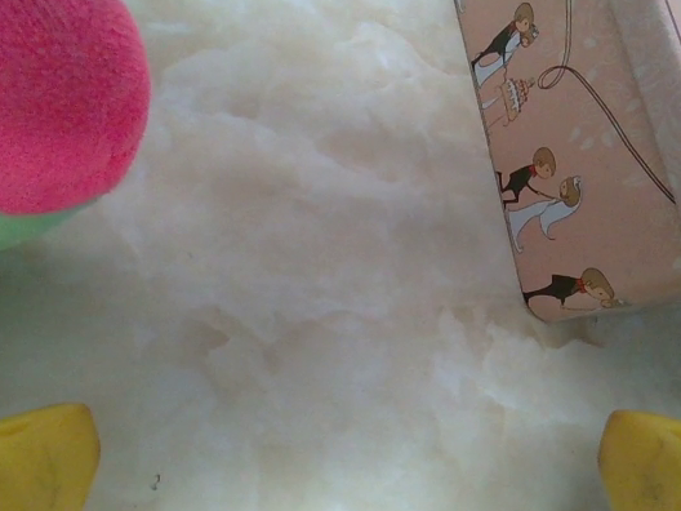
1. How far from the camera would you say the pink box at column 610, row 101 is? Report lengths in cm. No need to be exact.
About 17 cm.
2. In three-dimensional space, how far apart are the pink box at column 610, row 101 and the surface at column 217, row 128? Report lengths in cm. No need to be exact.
About 13 cm.
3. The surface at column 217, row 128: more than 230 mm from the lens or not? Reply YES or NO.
NO.
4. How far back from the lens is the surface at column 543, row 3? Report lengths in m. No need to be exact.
About 0.20 m.
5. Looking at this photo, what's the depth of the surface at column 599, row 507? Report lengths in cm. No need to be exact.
About 20 cm.
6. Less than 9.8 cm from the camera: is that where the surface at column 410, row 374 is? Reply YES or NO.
NO.
